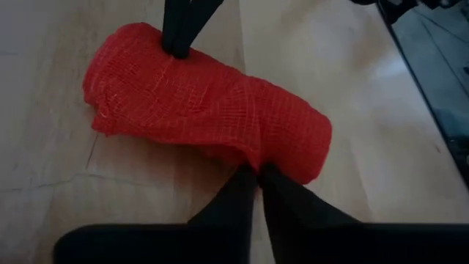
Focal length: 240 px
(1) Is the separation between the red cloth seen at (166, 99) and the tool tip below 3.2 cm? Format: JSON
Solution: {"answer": false}
